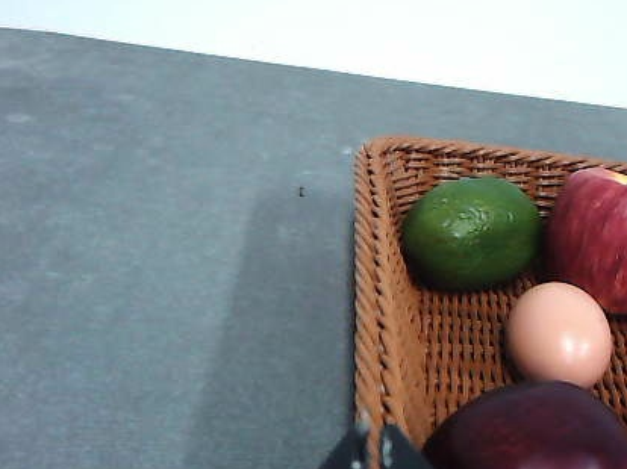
The red apple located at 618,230 stays put; if you carried the green fruit located at 470,233 there, would you move it right or left across the image?
right

Is the green fruit located at 470,233 narrow enough for a 12 centimeters grip?
Yes

Is the egg down or up from the green fruit located at 470,233, going by the image?
down

quick one: in the image, would the red apple go down or up to get to the egg?
down

